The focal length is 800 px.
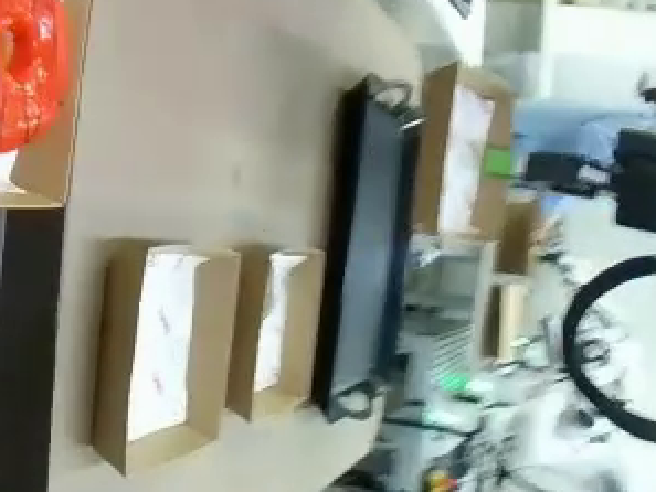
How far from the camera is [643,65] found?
439.4cm

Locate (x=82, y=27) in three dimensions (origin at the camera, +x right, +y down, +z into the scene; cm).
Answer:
(-12.0, -11.2, 38.0)

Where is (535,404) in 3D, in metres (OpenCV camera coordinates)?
(0.791, 0.581, 2.915)

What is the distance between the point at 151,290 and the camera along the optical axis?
0.537 m

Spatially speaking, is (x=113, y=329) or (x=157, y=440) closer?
(x=113, y=329)

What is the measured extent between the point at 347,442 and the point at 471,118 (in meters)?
0.527

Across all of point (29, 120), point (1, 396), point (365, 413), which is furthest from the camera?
point (365, 413)

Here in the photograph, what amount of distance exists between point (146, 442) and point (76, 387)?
90 millimetres

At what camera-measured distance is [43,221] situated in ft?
1.279

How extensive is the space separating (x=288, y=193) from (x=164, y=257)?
24.0 cm

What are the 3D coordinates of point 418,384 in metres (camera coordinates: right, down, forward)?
(0.296, 0.443, 2.546)

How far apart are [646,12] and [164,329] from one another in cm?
460.3

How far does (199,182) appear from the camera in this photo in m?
0.597

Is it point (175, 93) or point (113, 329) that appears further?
point (175, 93)

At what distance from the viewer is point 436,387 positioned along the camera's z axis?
2775 millimetres

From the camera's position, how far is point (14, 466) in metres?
0.389

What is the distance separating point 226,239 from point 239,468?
228 mm

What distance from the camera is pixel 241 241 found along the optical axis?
674 millimetres

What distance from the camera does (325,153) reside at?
2.799 ft

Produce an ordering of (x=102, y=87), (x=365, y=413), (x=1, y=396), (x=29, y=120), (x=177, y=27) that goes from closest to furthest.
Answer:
(x=29, y=120) → (x=1, y=396) → (x=102, y=87) → (x=177, y=27) → (x=365, y=413)

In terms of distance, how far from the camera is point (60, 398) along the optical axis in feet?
1.482

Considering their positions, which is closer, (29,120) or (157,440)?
(29,120)

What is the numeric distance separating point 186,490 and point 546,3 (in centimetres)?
395.6
